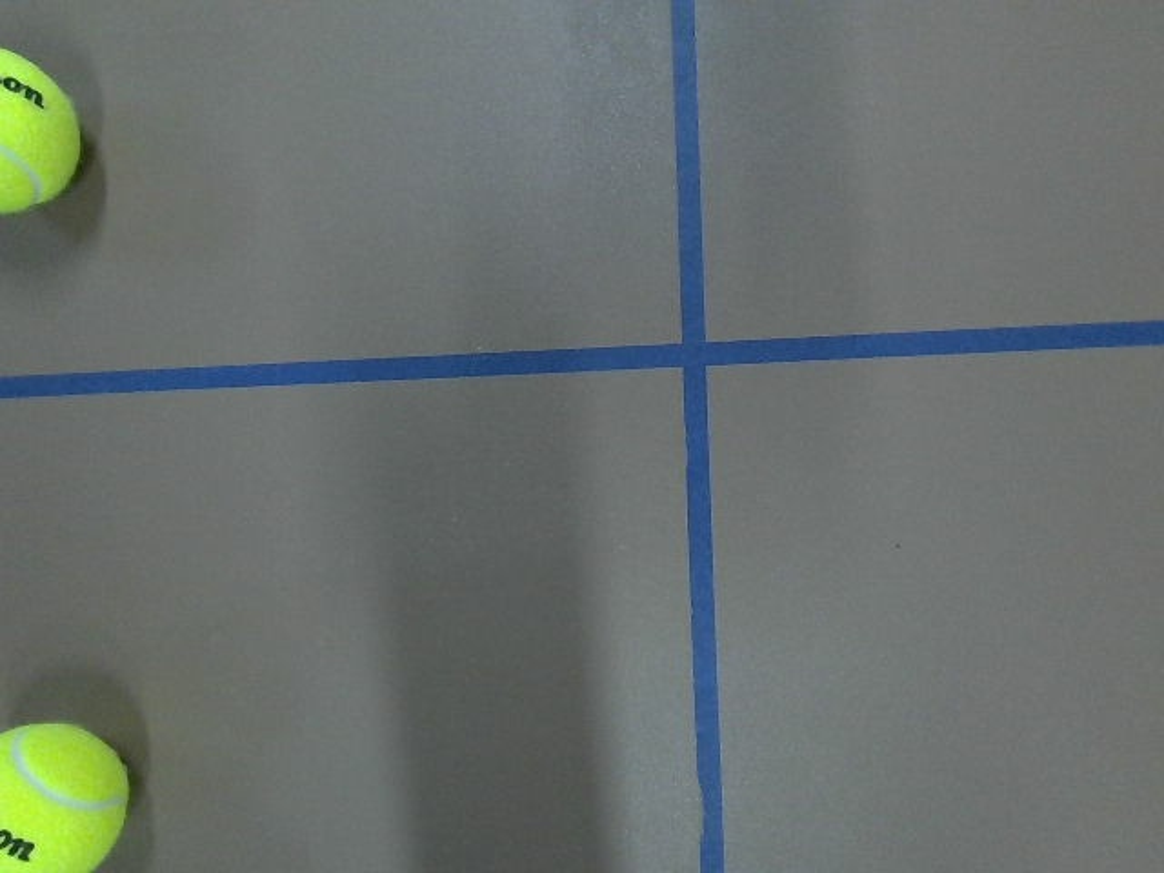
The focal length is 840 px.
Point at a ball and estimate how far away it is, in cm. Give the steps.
Location: (39, 119)
Edge pixels: (40, 70), (40, 202)
Span in the image = 202 - 70 = 132 px
Real span: about 5.5 cm
Distance = focal length * real span / span in the image = 840 * 5.5 / 132 = 35.0 cm
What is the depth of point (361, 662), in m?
0.37
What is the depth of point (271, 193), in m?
0.38
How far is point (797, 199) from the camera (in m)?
0.36
